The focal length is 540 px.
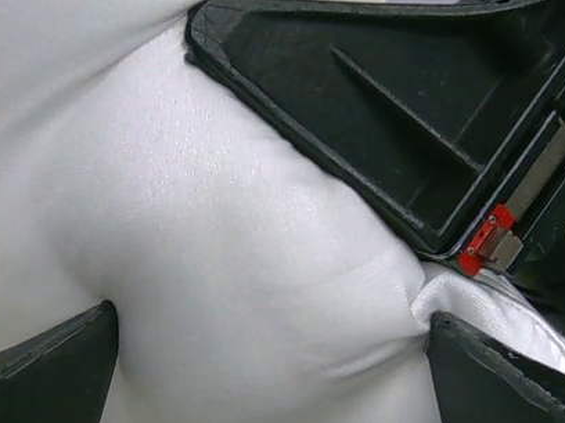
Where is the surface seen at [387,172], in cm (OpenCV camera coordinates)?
(2.6, -1.0, 13.7)

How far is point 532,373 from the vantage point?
0.094 metres

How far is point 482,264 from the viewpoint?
0.446 feet

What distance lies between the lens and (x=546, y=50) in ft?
0.471

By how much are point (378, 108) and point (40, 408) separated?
0.101 metres

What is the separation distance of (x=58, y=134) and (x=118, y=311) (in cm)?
4.6

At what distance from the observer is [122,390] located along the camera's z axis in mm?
144

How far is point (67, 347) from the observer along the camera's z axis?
11.6 cm

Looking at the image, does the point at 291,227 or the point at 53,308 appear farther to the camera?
the point at 53,308

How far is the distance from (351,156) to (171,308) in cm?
5.7

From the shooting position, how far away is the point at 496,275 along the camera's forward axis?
144mm

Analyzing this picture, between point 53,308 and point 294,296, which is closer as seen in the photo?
point 294,296

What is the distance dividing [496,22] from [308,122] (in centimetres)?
5.6

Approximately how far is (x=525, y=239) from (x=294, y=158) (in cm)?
6.2

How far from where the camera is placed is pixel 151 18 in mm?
127

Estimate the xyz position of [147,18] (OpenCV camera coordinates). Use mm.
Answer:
(-30, -43, 127)

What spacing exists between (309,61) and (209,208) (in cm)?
4.2

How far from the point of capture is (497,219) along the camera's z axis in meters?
0.135

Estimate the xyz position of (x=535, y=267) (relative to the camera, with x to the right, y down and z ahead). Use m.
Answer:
(0.082, 0.018, 0.173)

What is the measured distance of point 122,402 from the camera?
0.476 feet
